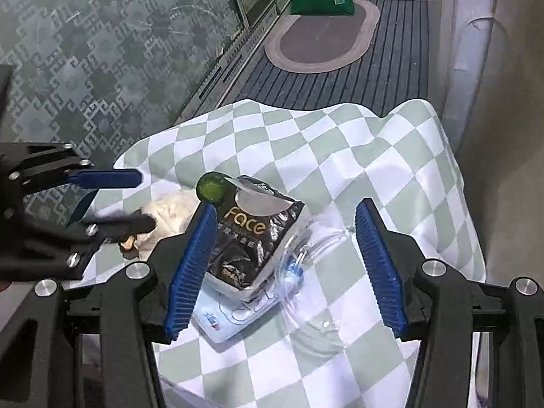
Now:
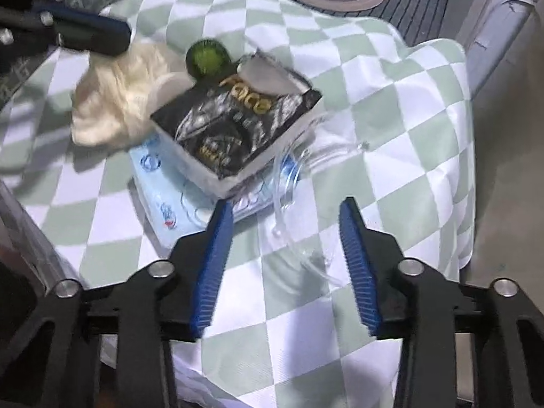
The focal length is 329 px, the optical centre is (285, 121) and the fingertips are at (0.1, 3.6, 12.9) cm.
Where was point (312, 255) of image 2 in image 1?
[326, 325]
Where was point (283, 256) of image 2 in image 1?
[304, 330]
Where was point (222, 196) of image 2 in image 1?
[247, 300]
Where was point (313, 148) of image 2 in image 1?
[311, 242]
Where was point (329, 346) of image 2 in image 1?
[351, 389]
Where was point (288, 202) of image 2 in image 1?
[297, 292]
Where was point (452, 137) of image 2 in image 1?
[424, 199]
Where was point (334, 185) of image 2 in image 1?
[333, 267]
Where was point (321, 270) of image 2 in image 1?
[335, 335]
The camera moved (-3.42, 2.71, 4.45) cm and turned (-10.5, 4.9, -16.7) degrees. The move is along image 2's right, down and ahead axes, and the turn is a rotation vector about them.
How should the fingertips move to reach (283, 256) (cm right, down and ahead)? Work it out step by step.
In image 1: (304, 330)
Lens distortion: too large to triangulate
Depth by eye ≈ 14.4 cm
Right of the camera ≈ -0.1 cm
Down from the camera ≈ 6.3 cm
From the fingertips = (right, down, depth) - fingertips = (-0.1, 6.3, 14.4) - (0.1, 3.6, 12.9) = (-0.2, 2.7, 1.5) cm
Between the fingers? no
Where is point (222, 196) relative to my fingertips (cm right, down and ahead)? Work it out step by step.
In image 1: (247, 300)
Lens distortion: too large to triangulate
Depth by eye ≈ 13.4 cm
Right of the camera = (x - centre x) × depth / focal length = (222 - 285) × 13.4 / 329 = -2.6 cm
Down from the camera = (y - centre y) × depth / focal length = (196 - 121) × 13.4 / 329 = 3.1 cm
From the fingertips = (right, down, depth) - fingertips = (-2.6, 3.1, 13.4) - (0.1, 3.6, 12.9) = (-2.7, -0.5, 0.5) cm
Between the fingers? maybe
